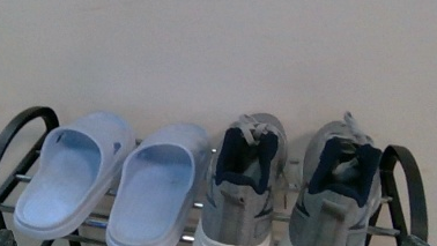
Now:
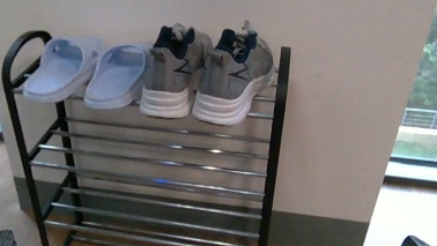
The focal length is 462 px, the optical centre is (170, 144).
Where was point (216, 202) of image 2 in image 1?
hidden
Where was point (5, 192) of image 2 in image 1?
out of view
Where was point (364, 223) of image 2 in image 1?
hidden
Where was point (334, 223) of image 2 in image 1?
hidden
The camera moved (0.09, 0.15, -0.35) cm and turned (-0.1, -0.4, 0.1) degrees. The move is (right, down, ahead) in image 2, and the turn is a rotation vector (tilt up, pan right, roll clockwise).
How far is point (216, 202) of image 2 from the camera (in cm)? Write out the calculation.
Same point in image 1: hidden, so can't triangulate
Estimated depth ≈ 110.9 cm
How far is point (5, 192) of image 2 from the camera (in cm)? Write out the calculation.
Same point in image 1: out of view, so can't triangulate
Estimated depth ≈ 145.9 cm
